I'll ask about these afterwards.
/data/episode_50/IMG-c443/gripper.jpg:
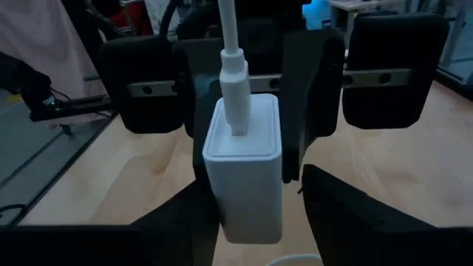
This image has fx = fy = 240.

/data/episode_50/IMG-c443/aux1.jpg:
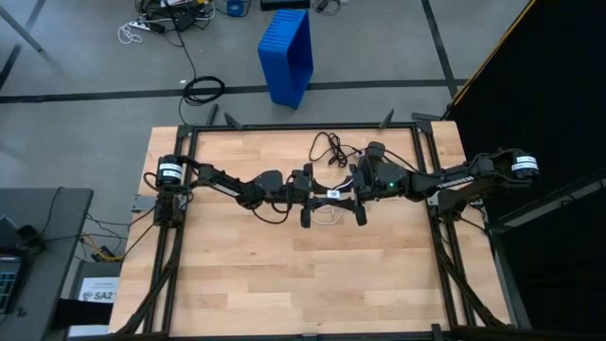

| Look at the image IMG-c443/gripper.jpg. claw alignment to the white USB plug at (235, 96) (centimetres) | left 1.1; up 4.1 |
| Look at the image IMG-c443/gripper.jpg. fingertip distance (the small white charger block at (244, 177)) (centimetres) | 3.7 |
